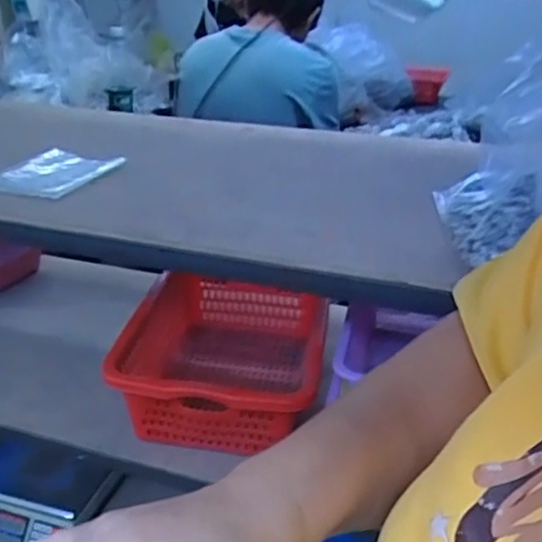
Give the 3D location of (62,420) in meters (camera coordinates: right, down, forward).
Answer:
(-0.342, 0.244, 1.005)

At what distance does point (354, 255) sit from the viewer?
2.363ft

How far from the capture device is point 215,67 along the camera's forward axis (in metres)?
1.314

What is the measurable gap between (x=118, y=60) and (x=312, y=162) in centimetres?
90.0

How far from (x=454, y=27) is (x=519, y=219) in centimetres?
102.2

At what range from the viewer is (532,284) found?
27.1cm

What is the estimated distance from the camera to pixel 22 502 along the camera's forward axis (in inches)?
47.44

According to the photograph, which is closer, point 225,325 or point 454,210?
point 454,210

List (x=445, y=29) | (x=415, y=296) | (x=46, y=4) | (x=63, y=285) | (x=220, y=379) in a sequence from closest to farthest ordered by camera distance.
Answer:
(x=415, y=296) < (x=220, y=379) < (x=63, y=285) < (x=445, y=29) < (x=46, y=4)

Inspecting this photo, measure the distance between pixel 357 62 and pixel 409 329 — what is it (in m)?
1.182

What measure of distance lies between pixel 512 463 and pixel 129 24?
69.45 inches

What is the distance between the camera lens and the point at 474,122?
1714 mm

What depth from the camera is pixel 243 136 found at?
1146 mm

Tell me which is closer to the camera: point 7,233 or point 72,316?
point 7,233

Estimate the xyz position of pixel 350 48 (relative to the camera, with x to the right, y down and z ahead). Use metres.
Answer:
(0.216, -0.610, 1.920)

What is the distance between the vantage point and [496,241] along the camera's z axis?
2.299ft

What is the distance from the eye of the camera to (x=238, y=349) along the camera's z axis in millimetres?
1191

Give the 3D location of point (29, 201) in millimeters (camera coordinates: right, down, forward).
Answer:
(-325, -93, 856)

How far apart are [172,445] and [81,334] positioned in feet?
1.315

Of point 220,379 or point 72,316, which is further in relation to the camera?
point 72,316

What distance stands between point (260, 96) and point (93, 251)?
623mm

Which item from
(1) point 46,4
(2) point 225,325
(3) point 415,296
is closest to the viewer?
(3) point 415,296

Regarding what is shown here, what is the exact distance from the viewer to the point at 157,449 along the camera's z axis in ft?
3.085
